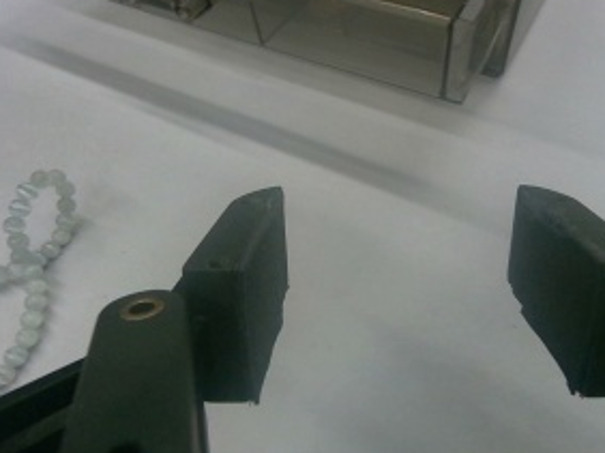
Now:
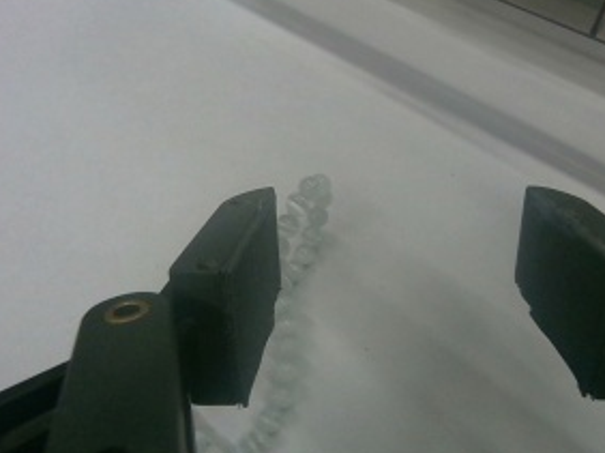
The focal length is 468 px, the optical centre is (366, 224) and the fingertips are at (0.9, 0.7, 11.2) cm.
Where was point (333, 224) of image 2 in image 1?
[84, 209]
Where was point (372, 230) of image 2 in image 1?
[123, 213]
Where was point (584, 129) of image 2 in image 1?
[302, 117]
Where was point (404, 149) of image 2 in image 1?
[156, 150]
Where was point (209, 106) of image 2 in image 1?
out of view
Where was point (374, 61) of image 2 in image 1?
[142, 88]
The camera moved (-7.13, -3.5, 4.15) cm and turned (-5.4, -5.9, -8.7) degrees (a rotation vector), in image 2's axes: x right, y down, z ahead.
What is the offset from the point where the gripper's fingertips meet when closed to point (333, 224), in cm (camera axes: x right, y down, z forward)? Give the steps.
Same point in image 1: (84, 209)
Lens distortion: small
Corrected for the turn = (84, 209) rotated by (5.4, 5.9, 8.7) degrees = (152, 129)
Disparity in x = 152 − 333 = -181 px
Pixels from centre = 152 − 366 = -214 px
Depth = (focal length × move right − pixels from centre × move ahead) / disparity = (468 × (-7.13) − (-214) × 4.15) / (-181) = (-3336.84 − (-888.1)) / (-181) = -2448.74 / (-181) = 13.5 cm
Right of the camera = (x − centre x) × depth / focal length = (333 − 366) × 13.5 / 468 = -1.0 cm
Down from the camera = (y − centre y) × depth / focal length = (224 − 224) × 13.5 / 468 = 0.0 cm
From the fingertips = (right, down, depth) − fingertips = (-1.0, 0.0, 13.5) − (0.9, 0.7, 11.2) = (-1.9, -0.7, 2.3) cm
Would closing now pinch that exact spot? no
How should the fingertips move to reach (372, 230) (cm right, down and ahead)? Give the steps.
Same point in image 1: (123, 213)
Lens distortion: small
Corrected for the turn = (123, 213) rotated by (5.4, 5.9, 8.7) degrees = (187, 138)
Disparity in x = 187 − 372 = -185 px
Pixels from centre = 187 − 366 = -179 px
Depth = (focal length × move right − pixels from centre × move ahead) / disparity = (468 × (-7.13) − (-179) × 4.15) / (-185) = (-3336.84 − (-742.85)) / (-185) = -2593.99 / (-185) = 14.0 cm
Right of the camera = (x − centre x) × depth / focal length = (372 − 366) × 14.0 / 468 = 0.2 cm
Down from the camera = (y − centre y) × depth / focal length = (230 − 224) × 14.0 / 468 = 0.2 cm
From the fingertips = (right, down, depth) − fingertips = (0.2, 0.2, 14.0) − (0.9, 0.7, 11.2) = (-0.7, -0.5, 2.8) cm
Would closing now pinch that exact spot? no
